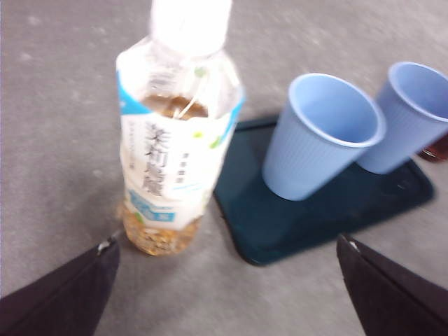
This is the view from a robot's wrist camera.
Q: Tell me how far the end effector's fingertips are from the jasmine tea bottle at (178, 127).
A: Approx. 5.6 cm.
